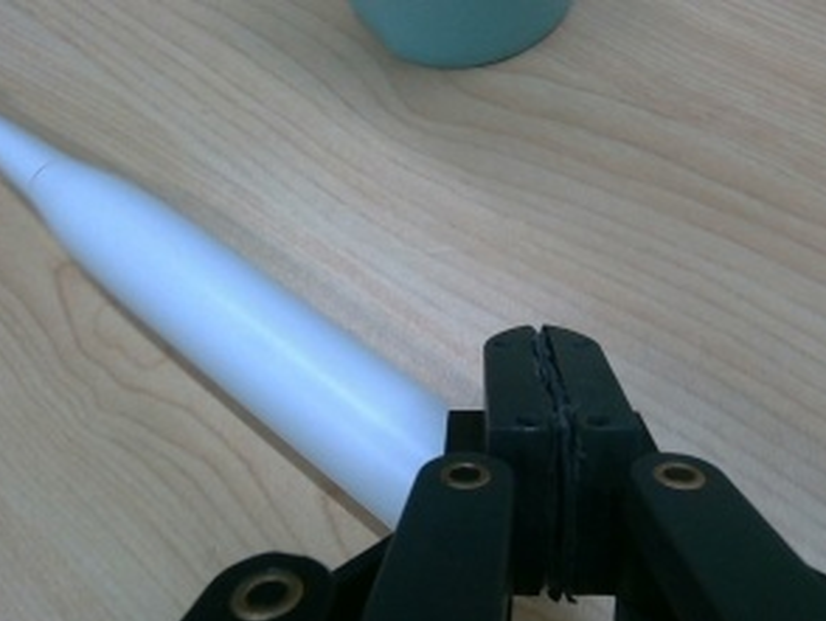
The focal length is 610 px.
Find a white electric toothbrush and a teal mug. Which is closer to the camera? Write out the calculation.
White electric toothbrush: pixel (214, 324), depth ~ 13.5 cm
Teal mug: pixel (459, 29), depth ~ 16.7 cm
Comparison: 13.5 < 16.7
Closer to the camera: white electric toothbrush
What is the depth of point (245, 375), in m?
0.132
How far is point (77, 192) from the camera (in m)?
0.158
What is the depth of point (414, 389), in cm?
11.3
